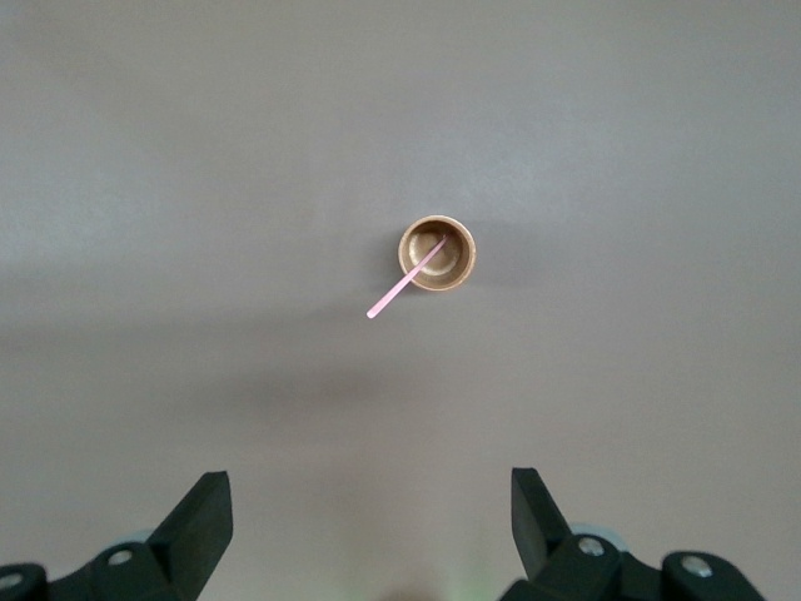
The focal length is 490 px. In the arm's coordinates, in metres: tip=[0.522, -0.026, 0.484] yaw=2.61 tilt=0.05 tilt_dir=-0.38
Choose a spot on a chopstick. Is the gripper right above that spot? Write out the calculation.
Chopstick: at (403, 286)
Where the gripper would land: (411, 301)
Error right in the image ≈ -0.008 m
Error up in the image ≈ 0.025 m
Image right, in the arm's axes = (cos(yaw), sin(yaw)) = (cos(2.61), sin(2.61)) = (-0.862, 0.507)
Image up, in the arm's axes = (-sin(yaw), cos(yaw)) = (-0.507, -0.862)
Move = error right · image right + error up · image up = -0.008 · (-0.862, 0.507) + 0.025 · (-0.507, -0.862) = (-0.006, -0.026) m
Goal = tip + move = (0.522, -0.026) + (-0.006, -0.026) = (0.516, -0.052) m
Length of the move = √((-0.006)² + (-0.026)²) = 0.027 m
Lined up (within 0.02 m)? 0.027 ≥ 0.02, so no
